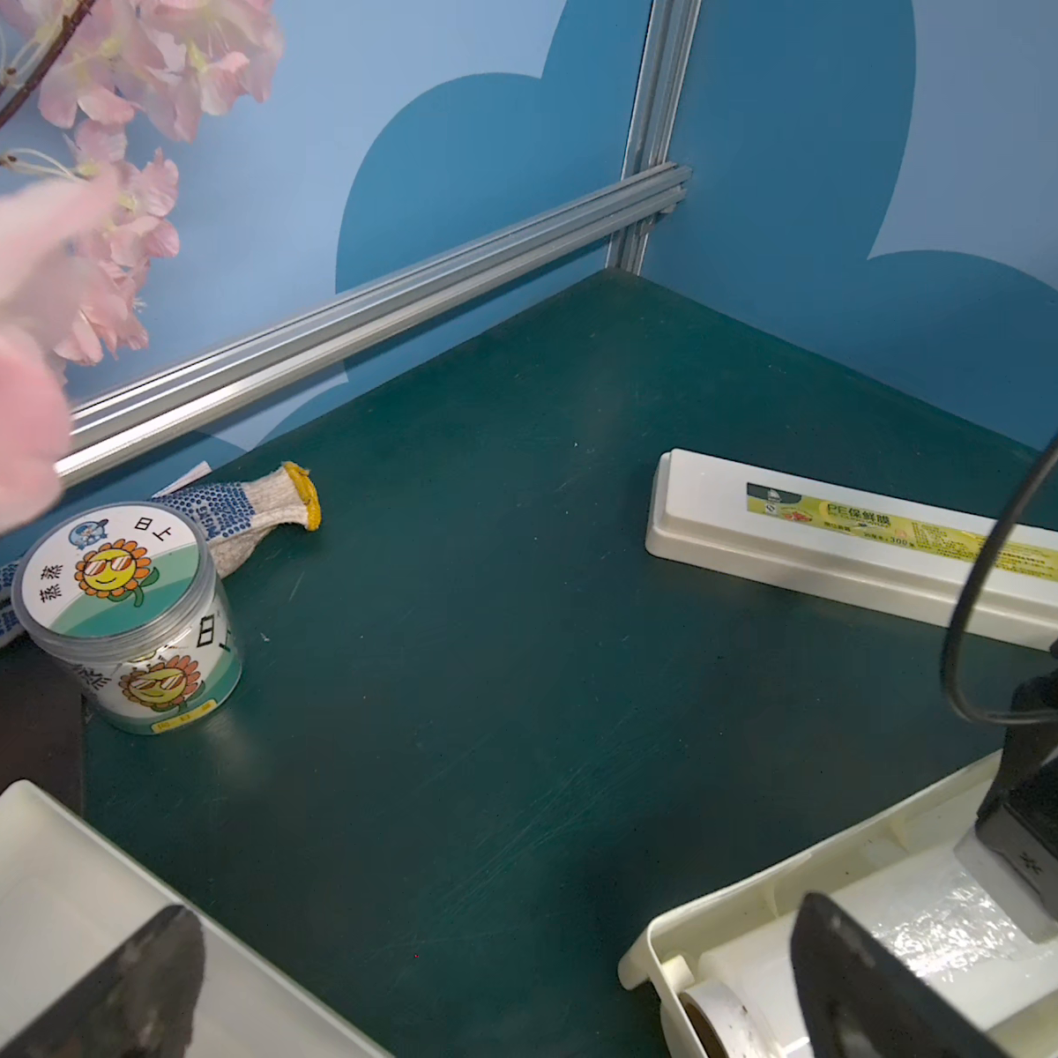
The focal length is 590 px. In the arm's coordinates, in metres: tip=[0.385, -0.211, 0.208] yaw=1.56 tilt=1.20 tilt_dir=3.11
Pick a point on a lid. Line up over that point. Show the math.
Lid: pixel (118, 575)
Spot straight below the gripper: (470, 1043)
Error right in the picture ~ -0.165 m
Error up in the picture ~ 0.149 m
Picture right, in the arm's axes = (cos(yaw), sin(yaw)) = (cos(1.56), sin(1.56)) = (0.011, 1.000)
Picture up, in the arm's axes = (-sin(yaw), cos(yaw)) = (-1.000, 0.011)
Move = error right * picture right + error up * picture up = -0.165 * (0.011, 1.000) + 0.149 * (-1.000, 0.011) = (-0.151, -0.163) m
Goal = tip + move = (0.385, -0.211) + (-0.151, -0.163) = (0.234, -0.374) m
Length of the move = sqrt((-0.151)**2 + (-0.163)**2) = 0.222 m
Lined up before the move (within 0.02 m)? 0.222 >= 0.02, so no
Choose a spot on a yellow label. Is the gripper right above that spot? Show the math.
Yellow label: pixel (177, 721)
Spot straight below the gripper: (470, 1043)
Error right in the picture ~ -0.156 m
Error up in the picture ~ 0.124 m
Picture right, in the arm's axes = (cos(yaw), sin(yaw)) = (cos(1.56), sin(1.56)) = (0.011, 1.000)
Picture up, in the arm's axes = (-sin(yaw), cos(yaw)) = (-1.000, 0.011)
Move = error right * picture right + error up * picture up = -0.156 * (0.011, 1.000) + 0.124 * (-1.000, 0.011) = (-0.126, -0.155) m
Goal = tip + move = (0.385, -0.211) + (-0.126, -0.155) = (0.259, -0.366) m
Length of the move = sqrt((-0.126)**2 + (-0.155)**2) = 0.200 m
Lined up (within 0.02 m)? 0.200 >= 0.02, so no
